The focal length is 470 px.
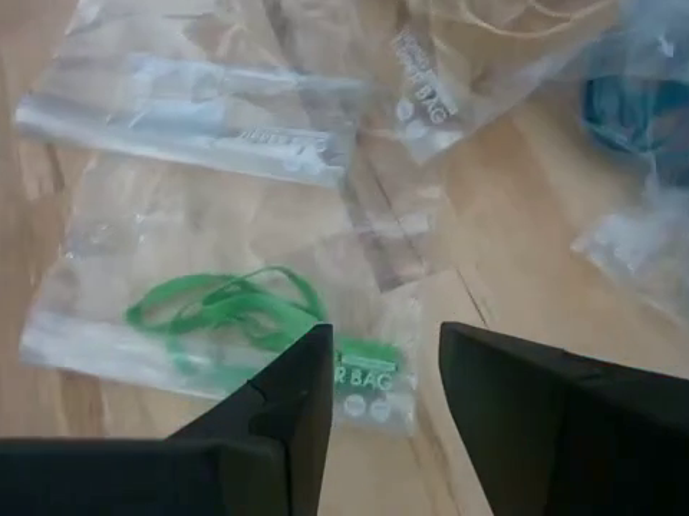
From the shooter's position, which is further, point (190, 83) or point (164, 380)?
point (190, 83)

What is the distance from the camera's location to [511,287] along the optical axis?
19.2 cm

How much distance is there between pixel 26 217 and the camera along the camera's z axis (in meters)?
0.210

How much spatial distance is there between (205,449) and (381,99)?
20.9 cm

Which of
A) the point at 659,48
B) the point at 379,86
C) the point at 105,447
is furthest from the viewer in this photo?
the point at 379,86

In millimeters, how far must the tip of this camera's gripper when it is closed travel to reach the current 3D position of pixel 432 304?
86

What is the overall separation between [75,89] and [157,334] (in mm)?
135

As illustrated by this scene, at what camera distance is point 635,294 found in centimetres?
18.8

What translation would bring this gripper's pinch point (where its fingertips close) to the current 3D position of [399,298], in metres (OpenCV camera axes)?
(0.013, -0.002, 0.083)

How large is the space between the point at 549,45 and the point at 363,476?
185 mm

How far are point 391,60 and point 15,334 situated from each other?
0.210m

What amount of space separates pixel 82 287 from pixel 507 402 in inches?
7.35

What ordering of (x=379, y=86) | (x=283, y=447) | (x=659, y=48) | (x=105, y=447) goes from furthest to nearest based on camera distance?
(x=379, y=86)
(x=659, y=48)
(x=283, y=447)
(x=105, y=447)

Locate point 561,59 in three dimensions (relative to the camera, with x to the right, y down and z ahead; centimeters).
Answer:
(9.1, -8.4, 19.5)

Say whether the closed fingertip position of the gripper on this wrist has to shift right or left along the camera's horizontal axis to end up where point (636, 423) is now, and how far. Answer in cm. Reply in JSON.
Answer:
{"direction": "right", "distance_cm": 1.9}

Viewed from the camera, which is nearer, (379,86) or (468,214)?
(468,214)

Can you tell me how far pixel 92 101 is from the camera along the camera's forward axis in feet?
0.747

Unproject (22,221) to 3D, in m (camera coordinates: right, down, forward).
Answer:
(-0.146, -0.017, 0.209)

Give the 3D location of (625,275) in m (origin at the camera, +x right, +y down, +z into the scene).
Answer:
(0.115, 0.007, 0.190)

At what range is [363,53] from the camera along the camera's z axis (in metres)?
0.230

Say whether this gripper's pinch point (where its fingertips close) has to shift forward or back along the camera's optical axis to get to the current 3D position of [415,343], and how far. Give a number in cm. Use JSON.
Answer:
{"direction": "forward", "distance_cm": 7.7}

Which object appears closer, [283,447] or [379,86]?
[283,447]

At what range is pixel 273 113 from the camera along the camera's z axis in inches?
8.72

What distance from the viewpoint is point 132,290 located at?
197mm

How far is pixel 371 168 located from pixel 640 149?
11.0 cm

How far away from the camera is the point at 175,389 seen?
0.604 feet

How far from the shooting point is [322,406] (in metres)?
0.082
